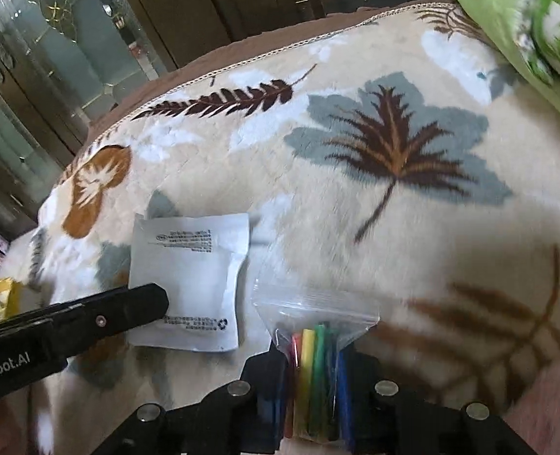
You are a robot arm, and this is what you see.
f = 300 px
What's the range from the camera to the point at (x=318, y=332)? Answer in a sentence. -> The photo places the point at (x=318, y=332) at a depth of 11 centimeters.
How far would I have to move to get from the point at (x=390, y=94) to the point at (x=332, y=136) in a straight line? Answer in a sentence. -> From the point at (x=390, y=94) to the point at (x=332, y=136) it is 6 centimeters.
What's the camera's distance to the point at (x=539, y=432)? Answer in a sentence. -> Seen from the camera, the point at (x=539, y=432) lies at a depth of 6 centimeters.
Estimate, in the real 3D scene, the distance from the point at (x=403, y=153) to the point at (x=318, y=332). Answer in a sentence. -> The direct distance between the point at (x=403, y=153) and the point at (x=318, y=332) works out to 12 centimeters.
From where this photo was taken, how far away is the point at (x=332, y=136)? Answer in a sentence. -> The distance between the camera and the point at (x=332, y=136) comes out to 20 centimeters.
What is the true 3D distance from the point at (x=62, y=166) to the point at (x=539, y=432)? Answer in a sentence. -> The distance from the point at (x=62, y=166) to the point at (x=539, y=432) is 158 centimeters.
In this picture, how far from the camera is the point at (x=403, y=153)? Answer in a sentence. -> The z-distance from the camera to the point at (x=403, y=153) is 17 centimeters.
